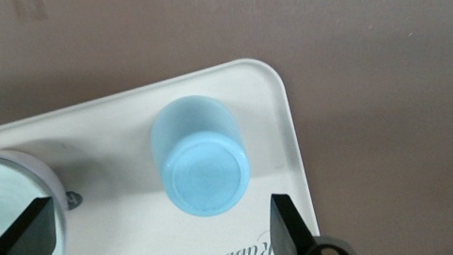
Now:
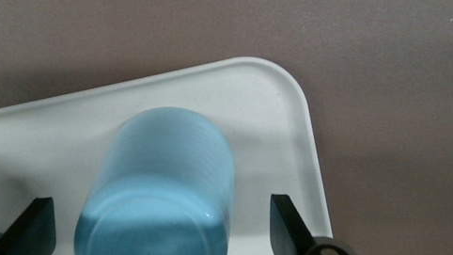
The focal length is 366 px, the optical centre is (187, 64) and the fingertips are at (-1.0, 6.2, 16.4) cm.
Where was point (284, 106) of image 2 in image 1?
[269, 90]
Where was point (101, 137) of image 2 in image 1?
[146, 120]
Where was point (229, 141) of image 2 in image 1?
[234, 114]
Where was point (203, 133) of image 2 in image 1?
[219, 109]
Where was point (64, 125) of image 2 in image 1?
[120, 113]
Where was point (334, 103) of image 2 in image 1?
[300, 85]
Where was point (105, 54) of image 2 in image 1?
[146, 62]
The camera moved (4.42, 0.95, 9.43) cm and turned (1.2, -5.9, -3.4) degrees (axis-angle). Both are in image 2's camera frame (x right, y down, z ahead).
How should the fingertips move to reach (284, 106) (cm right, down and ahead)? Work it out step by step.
In image 1: (269, 90)
Lens distortion: small
With the camera's turn undone = (269, 90) rotated by (-1.2, 5.9, 3.4) degrees = (308, 105)
Disparity in x = 308 - 284 = 24 px
Pixels from centre = 308 - 187 = 121 px
Depth = (focal length * move right - pixels from centre * move ahead) / disparity = (366 * 4.42 - 121 * 9.43) / 24 = (1617.72 - 1141.03) / 24 = 476.69 / 24 = 19.9 cm
Right of the camera = (x - centre x) * depth / focal length = (284 - 187) * 19.9 / 366 = 5.3 cm
Down from the camera = (y - centre y) * depth / focal length = (106 - 64) * 19.9 / 366 = 2.3 cm
Offset = (right, down, depth) - fingertips = (5.3, 2.3, 19.9) - (-1.0, 6.2, 16.4) = (6.3, -3.9, 3.5) cm
Between the fingers? no
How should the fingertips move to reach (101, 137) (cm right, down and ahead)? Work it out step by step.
In image 1: (146, 120)
Lens distortion: small
With the camera's turn undone = (146, 120) rotated by (-1.2, 5.9, 3.4) degrees = (180, 126)
Disparity in x = 180 - 101 = 79 px
Pixels from centre = 180 - 187 = -7 px
Depth = (focal length * move right - pixels from centre * move ahead) / disparity = (366 * 4.42 - (-7) * 9.43) / 79 = (1617.72 - (-66.01)) / 79 = 1683.73 / 79 = 21.3 cm
Right of the camera = (x - centre x) * depth / focal length = (101 - 187) * 21.3 / 366 = -5.0 cm
Down from the camera = (y - centre y) * depth / focal length = (137 - 64) * 21.3 / 366 = 4.2 cm
Offset = (right, down, depth) - fingertips = (-5.0, 4.2, 21.3) - (-1.0, 6.2, 16.4) = (-4.0, -2.0, 4.9) cm
Between the fingers? no
